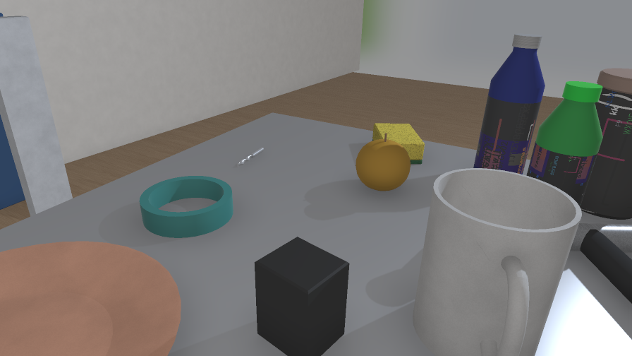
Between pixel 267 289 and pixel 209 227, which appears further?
pixel 209 227

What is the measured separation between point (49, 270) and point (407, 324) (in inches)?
11.39

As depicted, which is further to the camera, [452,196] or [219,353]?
[452,196]

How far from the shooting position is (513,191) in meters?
0.304

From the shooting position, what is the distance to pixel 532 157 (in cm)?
43.1

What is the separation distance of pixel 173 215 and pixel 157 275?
0.085 meters

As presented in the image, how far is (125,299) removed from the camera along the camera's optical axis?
0.319 m

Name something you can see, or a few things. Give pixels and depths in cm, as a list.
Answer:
- mug (482, 260): 24.4 cm
- bottle (569, 141): 39.1 cm
- block (301, 298): 25.4 cm

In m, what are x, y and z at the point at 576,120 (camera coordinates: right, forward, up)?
(0.240, 0.389, 0.053)

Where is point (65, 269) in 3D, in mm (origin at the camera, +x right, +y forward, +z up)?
(-206, 346, -75)

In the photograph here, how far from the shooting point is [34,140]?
5.698 ft

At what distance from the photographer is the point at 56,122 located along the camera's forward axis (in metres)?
2.323

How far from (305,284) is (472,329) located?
4.30 inches

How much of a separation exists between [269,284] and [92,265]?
0.173 meters

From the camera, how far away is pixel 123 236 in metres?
0.412

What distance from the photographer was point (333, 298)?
0.275m

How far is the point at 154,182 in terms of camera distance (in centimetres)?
52.2

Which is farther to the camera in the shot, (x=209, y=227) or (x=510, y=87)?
(x=510, y=87)
